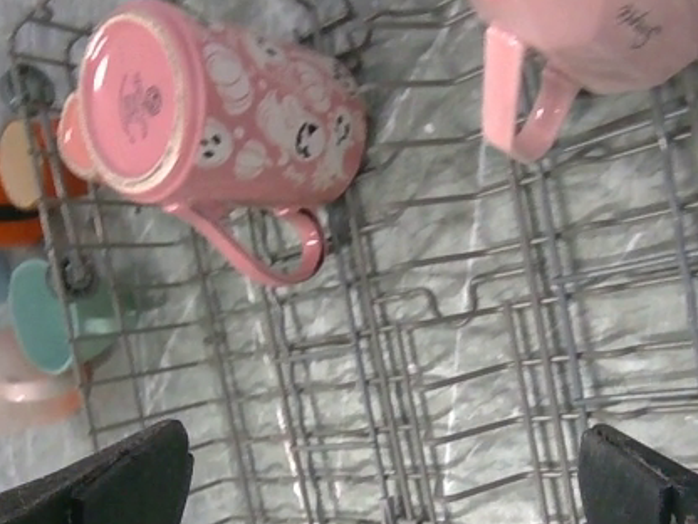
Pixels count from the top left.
Q1. If the mint green cup were moved to the other side of the pink mug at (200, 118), which way would it travel in the picture, right or left?
A1. Right

Q2. Suppose the picture is reflected across a vertical line. Would the mint green cup then sit to the right or left of the pink mug?
A2. Right

Q3. A robot reported the mint green cup as the more distant object compared with the pink mug. Was that report accurate?
A3. Yes

Q4. In a re-render with exponential distance fog, which would show stronger contrast, the pink mug or the mint green cup?
A4. The pink mug

